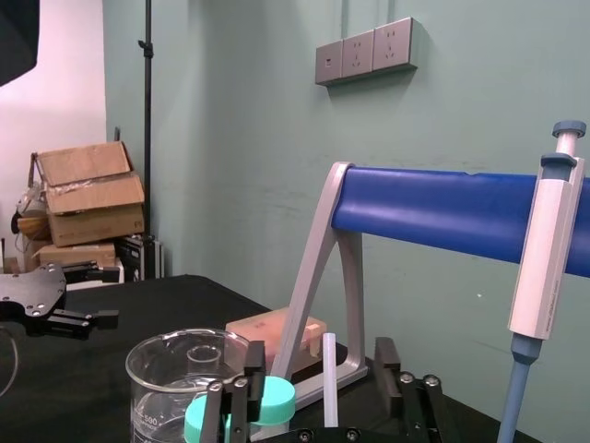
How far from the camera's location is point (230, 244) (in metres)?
1.335

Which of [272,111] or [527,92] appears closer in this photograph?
[527,92]

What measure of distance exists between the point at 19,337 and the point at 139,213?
54.54 inches

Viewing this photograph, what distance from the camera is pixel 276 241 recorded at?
1.129 meters

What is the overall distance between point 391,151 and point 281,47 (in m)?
0.505

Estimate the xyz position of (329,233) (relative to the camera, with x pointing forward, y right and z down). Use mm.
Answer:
(386, 33, 6)

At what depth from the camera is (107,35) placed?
2346 mm

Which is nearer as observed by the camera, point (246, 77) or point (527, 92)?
point (527, 92)

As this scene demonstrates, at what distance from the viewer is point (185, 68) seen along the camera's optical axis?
59.59 inches

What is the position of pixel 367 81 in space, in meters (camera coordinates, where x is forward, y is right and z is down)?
(0.839, 0.159, -0.338)

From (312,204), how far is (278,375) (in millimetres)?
666

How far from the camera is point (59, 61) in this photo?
228.5cm

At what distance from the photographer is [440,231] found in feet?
1.011

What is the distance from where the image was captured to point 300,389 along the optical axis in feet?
1.351

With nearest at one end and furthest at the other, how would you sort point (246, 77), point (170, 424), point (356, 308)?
point (170, 424)
point (356, 308)
point (246, 77)

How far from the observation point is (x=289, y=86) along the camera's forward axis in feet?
3.426

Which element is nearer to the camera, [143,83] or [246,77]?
[246,77]

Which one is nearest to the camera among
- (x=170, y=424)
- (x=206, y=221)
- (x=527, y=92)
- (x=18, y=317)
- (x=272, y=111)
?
(x=170, y=424)

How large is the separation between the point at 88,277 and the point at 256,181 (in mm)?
805

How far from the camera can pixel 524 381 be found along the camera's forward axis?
23.1cm

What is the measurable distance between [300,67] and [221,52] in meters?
0.451

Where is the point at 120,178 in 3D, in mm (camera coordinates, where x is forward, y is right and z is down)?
(1772, -875, -240)

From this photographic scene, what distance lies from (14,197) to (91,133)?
2.057 ft
